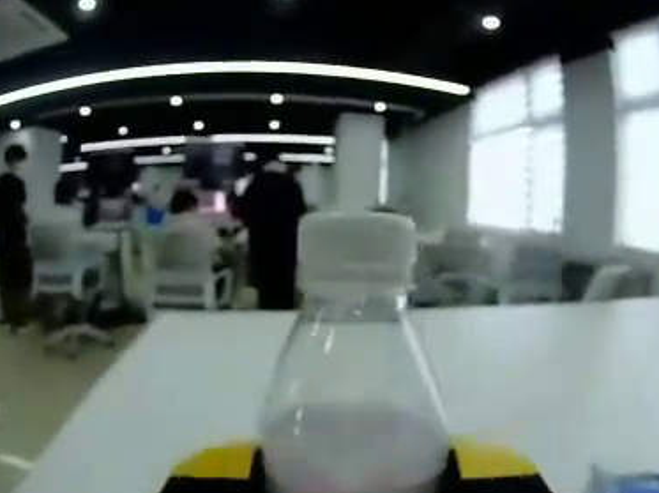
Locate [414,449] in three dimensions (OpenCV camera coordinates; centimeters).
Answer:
(2.0, 4.7, 7.7)

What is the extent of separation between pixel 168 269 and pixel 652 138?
3.457 metres

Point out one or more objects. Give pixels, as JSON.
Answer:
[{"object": "clear water bottle", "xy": [356, 453]}]

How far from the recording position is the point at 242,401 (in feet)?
1.672

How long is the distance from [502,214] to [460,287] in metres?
1.633

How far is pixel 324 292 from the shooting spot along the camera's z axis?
8.9 cm

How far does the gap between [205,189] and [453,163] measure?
3.327 m

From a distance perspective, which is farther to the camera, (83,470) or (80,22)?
(80,22)

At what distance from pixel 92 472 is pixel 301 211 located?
2.360 metres

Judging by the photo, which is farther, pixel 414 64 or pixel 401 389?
pixel 414 64

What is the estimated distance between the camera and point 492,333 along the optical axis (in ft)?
2.758

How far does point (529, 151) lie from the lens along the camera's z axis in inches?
130.94

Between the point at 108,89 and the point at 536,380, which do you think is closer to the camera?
the point at 536,380

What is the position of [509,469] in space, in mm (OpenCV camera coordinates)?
(44, 54, 72)

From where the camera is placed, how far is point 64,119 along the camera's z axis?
4406 mm

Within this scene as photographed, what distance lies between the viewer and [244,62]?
11.713ft

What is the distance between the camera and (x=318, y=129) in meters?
5.722

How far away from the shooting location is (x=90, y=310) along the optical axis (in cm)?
249.2
